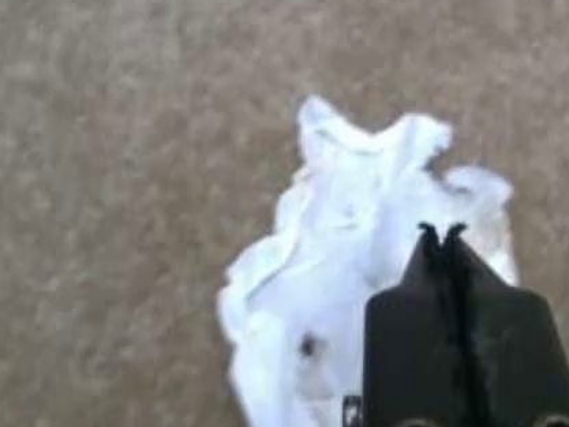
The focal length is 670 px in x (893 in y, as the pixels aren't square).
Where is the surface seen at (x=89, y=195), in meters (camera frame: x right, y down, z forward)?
(-0.050, -0.003, 0.187)

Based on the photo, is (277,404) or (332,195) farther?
(332,195)

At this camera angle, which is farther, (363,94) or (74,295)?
(363,94)

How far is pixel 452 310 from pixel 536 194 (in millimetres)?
79

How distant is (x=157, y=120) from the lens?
19.8 centimetres

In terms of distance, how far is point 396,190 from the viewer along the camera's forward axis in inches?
6.90

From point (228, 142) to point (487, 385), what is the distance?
0.365 feet

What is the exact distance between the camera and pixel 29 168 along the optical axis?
192 mm

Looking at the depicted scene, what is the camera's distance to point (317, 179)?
0.177 m

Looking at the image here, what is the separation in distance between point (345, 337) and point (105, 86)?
9.4 cm

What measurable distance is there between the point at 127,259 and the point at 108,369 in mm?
23

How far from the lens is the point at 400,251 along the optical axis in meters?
0.165

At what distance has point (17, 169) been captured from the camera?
19.2 centimetres

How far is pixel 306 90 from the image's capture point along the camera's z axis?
0.201 metres

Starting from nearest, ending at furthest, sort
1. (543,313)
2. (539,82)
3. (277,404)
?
1. (543,313)
2. (277,404)
3. (539,82)

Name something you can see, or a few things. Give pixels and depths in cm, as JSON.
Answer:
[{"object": "crumpled white tissue", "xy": [329, 262], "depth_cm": 16.6}]

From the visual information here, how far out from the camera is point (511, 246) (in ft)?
0.569

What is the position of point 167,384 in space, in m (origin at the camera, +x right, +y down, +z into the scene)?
(-0.027, 0.031, 0.161)
